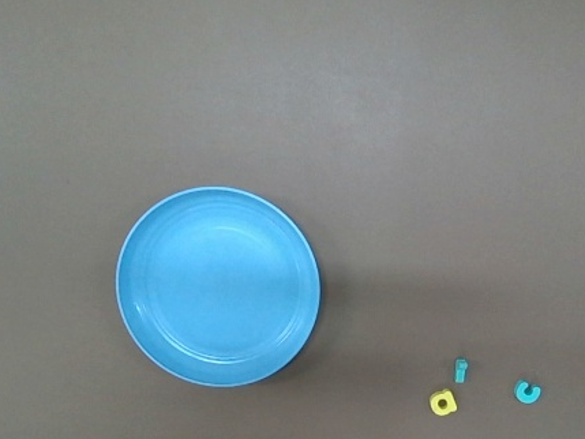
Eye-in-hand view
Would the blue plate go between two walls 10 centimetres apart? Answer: No
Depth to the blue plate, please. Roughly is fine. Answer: Somewhere near 53 centimetres.
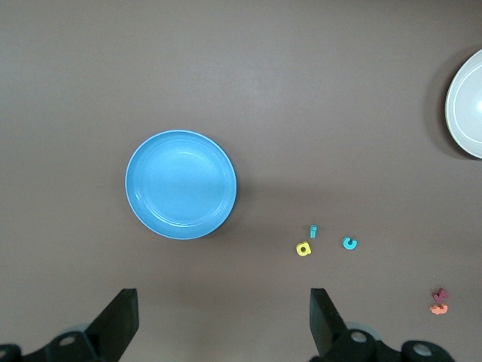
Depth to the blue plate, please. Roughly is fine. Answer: Somewhere near 54 centimetres.
